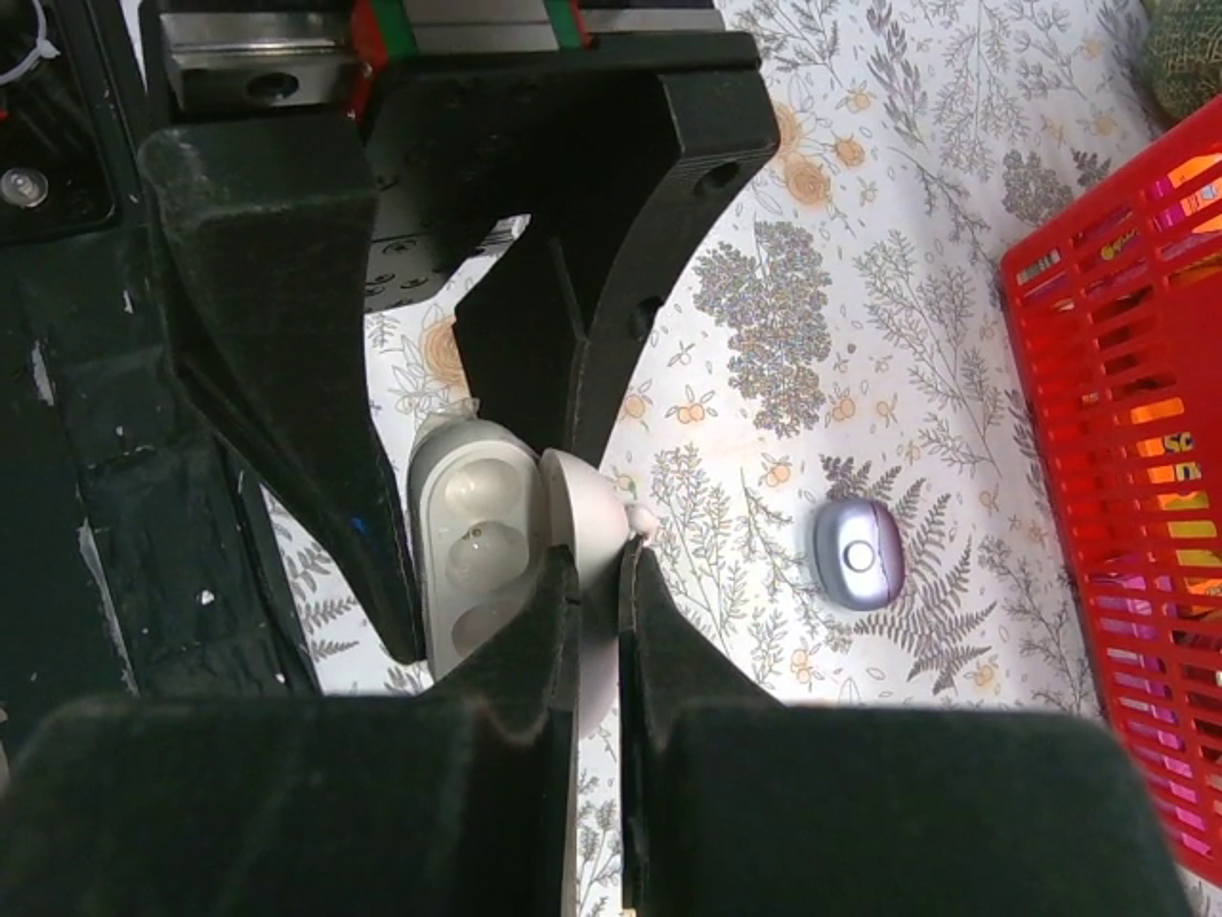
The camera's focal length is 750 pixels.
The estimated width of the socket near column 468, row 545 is 1.6 cm.
